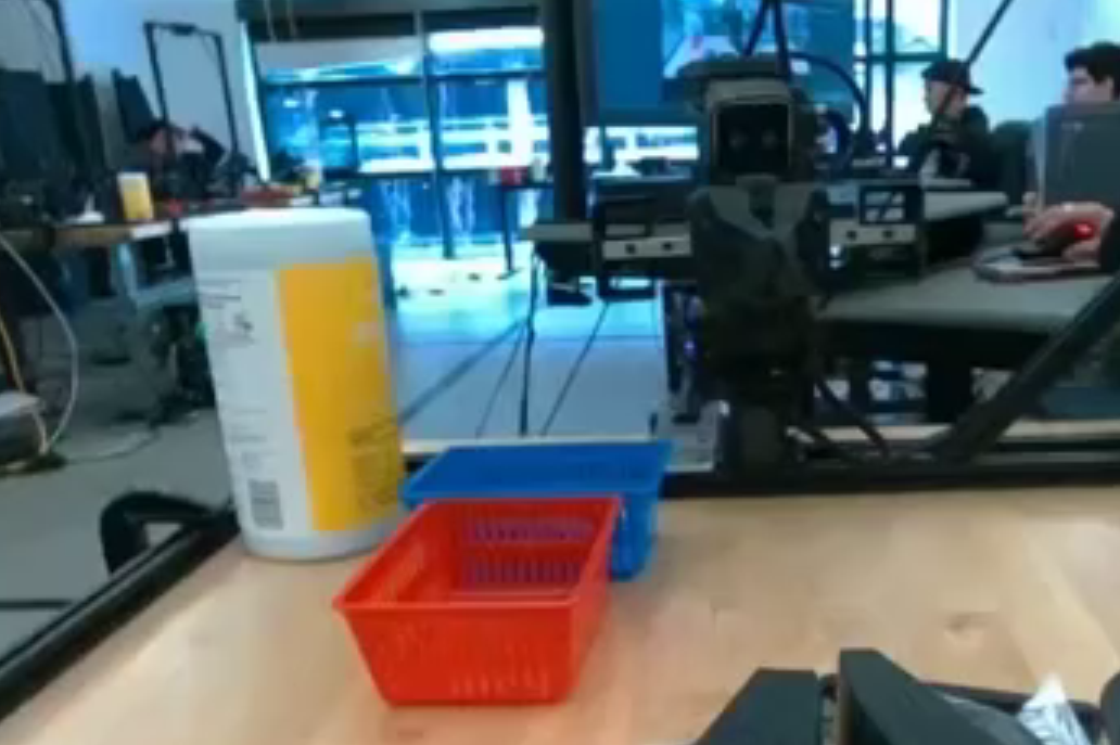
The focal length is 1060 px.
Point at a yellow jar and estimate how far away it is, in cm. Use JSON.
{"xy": [297, 369], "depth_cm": 63.5}
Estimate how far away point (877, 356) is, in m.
1.025
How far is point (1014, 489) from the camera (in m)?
0.749
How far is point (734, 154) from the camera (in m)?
0.588
